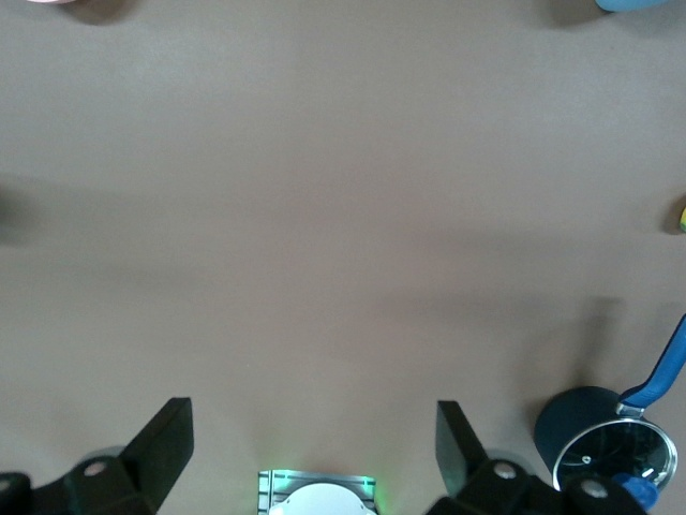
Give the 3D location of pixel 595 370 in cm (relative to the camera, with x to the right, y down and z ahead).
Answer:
(38.0, 17.0, 62.6)

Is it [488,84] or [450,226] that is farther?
[450,226]

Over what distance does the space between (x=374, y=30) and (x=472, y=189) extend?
228 mm

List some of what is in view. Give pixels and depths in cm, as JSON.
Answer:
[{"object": "dark blue saucepan", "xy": [606, 446], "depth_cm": 61.4}]

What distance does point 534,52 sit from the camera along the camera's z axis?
1.610ft

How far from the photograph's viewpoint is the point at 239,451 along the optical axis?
67.6cm

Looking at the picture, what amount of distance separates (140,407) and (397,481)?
17.13 inches

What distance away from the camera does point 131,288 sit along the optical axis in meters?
0.59

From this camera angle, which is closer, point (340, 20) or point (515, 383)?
point (340, 20)

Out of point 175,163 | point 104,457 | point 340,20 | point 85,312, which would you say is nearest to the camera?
point 104,457

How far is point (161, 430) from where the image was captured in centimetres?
12.5

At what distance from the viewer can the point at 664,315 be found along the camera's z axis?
59.8 centimetres

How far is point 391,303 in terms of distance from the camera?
59.2 cm

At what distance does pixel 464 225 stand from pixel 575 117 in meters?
0.19

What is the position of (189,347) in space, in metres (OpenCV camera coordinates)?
(-0.233, 0.131, 0.615)

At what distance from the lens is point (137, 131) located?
0.52m

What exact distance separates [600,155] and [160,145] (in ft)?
1.85

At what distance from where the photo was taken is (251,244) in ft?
1.85
